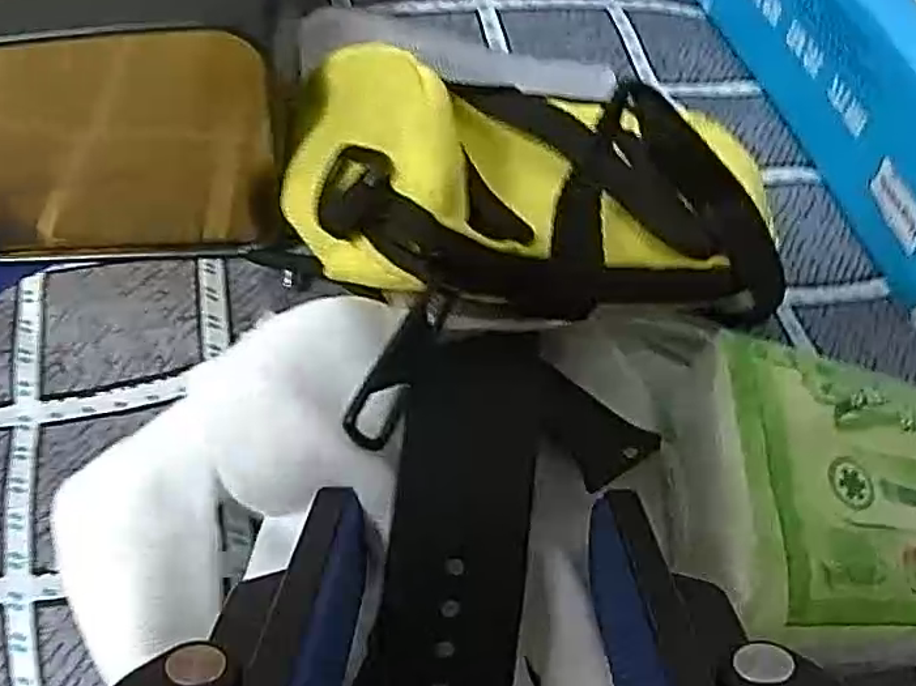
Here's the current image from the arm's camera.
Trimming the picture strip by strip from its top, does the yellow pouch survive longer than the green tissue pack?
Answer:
no
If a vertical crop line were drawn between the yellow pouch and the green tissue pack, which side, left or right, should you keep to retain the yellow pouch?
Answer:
left
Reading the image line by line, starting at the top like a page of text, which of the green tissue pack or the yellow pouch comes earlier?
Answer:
the yellow pouch
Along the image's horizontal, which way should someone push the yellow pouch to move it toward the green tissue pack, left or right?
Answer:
right
